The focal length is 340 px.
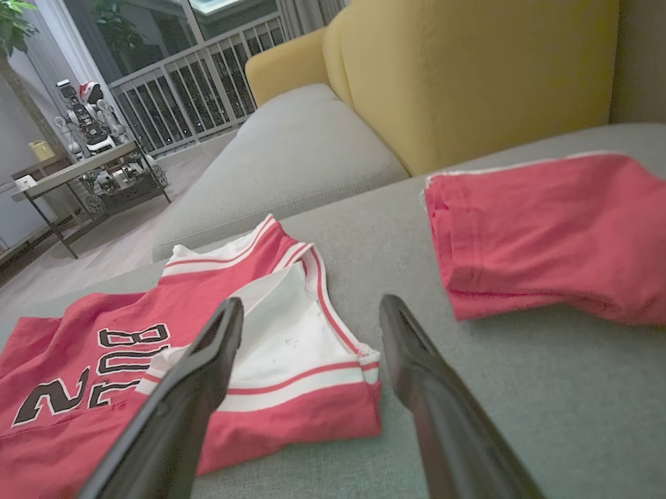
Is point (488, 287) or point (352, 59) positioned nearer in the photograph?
point (488, 287)

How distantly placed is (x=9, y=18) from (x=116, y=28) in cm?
88.6

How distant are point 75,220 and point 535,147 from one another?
9.860 ft

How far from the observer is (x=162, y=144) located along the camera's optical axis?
10.973 ft

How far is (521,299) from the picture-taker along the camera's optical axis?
7.61 inches

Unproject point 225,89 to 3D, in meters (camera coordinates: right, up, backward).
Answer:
(-1.029, 1.536, -3.181)

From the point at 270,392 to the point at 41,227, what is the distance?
2.821 metres

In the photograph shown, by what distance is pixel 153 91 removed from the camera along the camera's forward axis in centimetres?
313.7

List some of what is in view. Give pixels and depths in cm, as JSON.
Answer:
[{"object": "yellow armchair", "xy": [451, 68], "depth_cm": 49.4}]

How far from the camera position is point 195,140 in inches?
130.94

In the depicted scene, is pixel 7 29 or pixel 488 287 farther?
pixel 7 29

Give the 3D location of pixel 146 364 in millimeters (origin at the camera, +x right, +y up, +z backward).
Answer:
(-146, -91, -256)

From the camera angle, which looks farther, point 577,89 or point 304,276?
point 577,89

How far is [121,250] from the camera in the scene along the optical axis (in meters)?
1.702

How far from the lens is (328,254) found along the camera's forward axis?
327mm

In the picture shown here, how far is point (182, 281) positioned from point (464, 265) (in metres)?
0.266

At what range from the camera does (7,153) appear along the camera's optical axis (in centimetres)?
240.2

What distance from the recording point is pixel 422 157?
1.949ft
